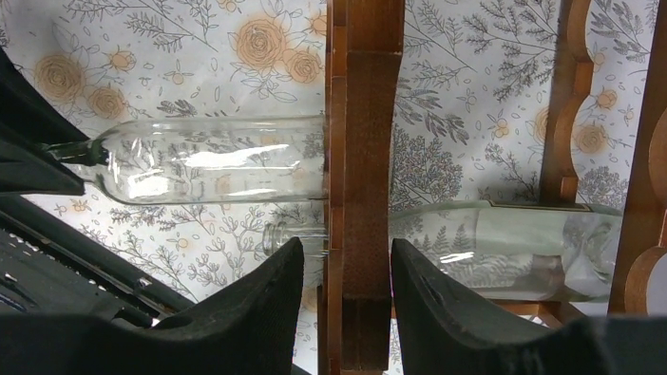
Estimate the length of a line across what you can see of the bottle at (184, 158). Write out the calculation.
Physical span ~ 7.6 cm
Edges: (184, 118), (185, 203)
Span in pixels = sqrt((185 - 184)**2 + (203 - 118)**2) = 85 px
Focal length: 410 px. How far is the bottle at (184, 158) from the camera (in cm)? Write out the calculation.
Depth = focal length * physical span / span in pixels = 410 * 7.6 / 85 = 36.7 cm
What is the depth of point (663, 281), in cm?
43.8
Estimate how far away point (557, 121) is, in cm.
37.5
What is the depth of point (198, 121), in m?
0.361
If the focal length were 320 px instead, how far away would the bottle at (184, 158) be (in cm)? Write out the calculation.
Depth = focal length * physical span / span in pixels = 320 * 7.6 / 85 = 28.6 cm
